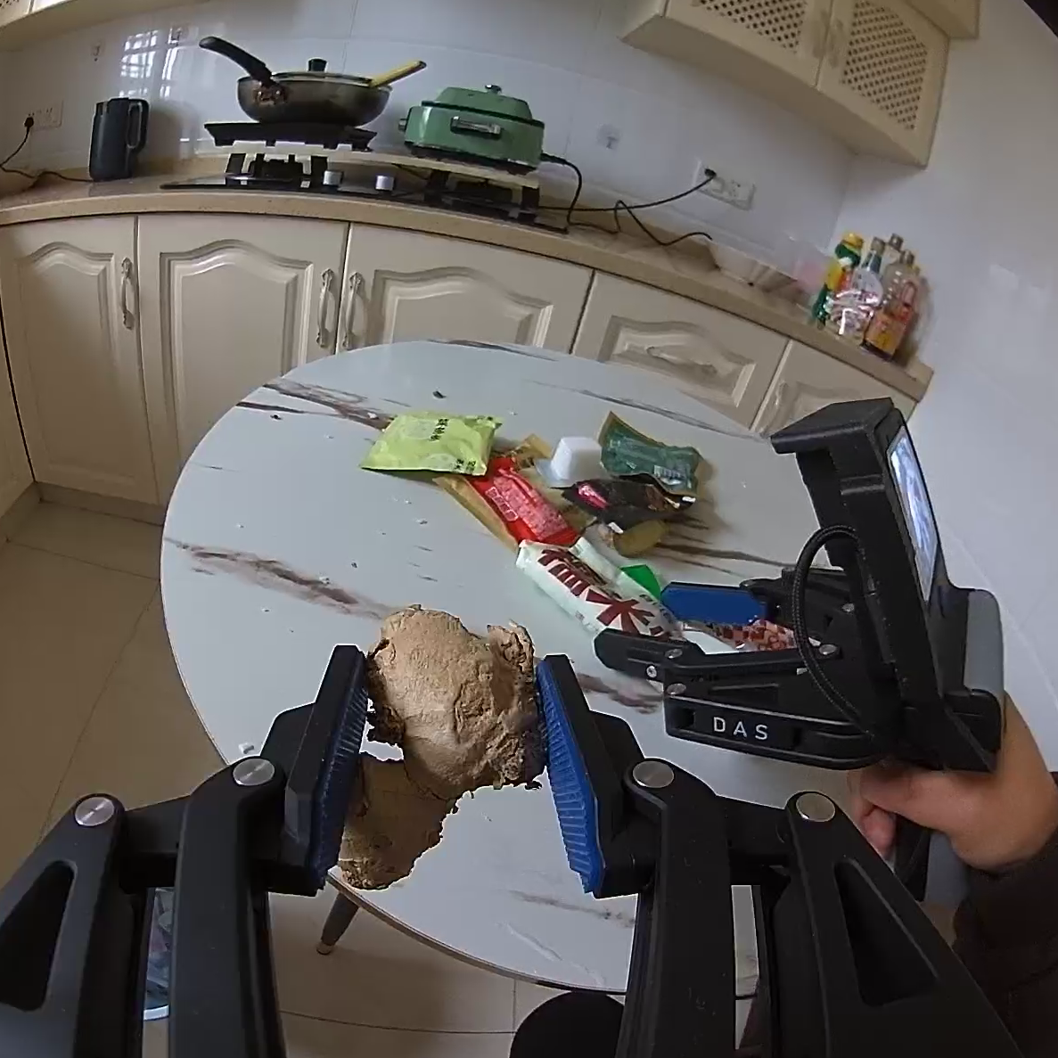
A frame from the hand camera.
The green packet @ <444, 443> sits 44.0 cm from the camera.
The distance from the camera to the red snack wrapper @ <518, 503> comes out to 39.2 cm.
The longest visible dimension of the green packet @ <444, 443> is 9.4 cm.
A string stretched from the red snack wrapper @ <518, 503> to the green packet @ <444, 443> would measure 8.6 cm.
